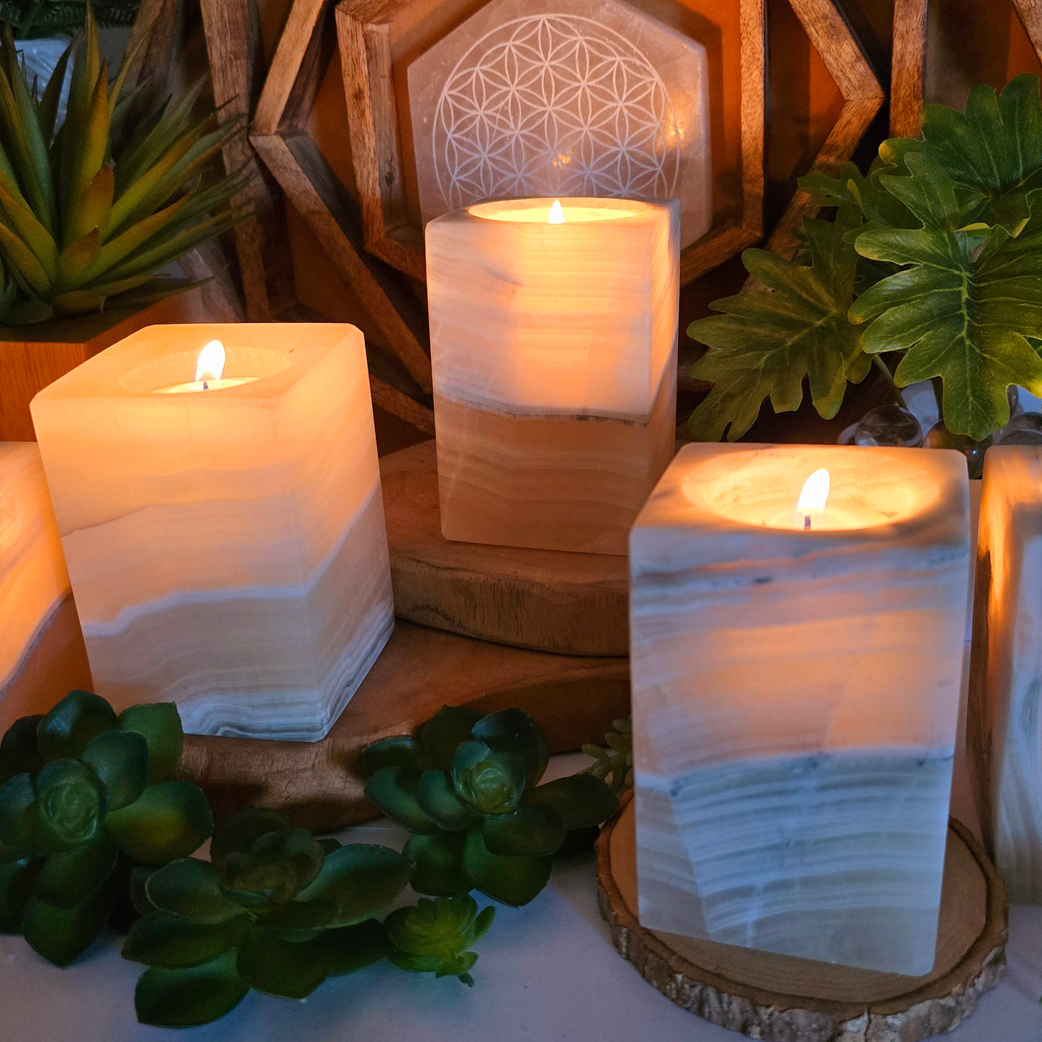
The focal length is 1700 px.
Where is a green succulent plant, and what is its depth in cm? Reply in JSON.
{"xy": [257, 918], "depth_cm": 43.5}
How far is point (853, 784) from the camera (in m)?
0.412
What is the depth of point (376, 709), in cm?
50.6
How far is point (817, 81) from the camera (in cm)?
58.5
